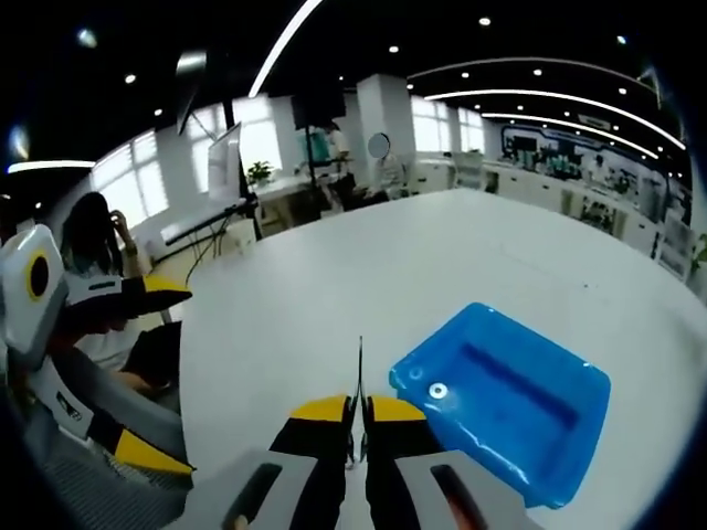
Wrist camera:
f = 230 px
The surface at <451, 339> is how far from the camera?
Around 19.7 cm.

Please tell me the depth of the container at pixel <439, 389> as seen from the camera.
Approximately 18.6 cm.

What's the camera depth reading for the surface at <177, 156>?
I'd say 269.7 cm.

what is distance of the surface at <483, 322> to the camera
About 19.8 cm from the camera.

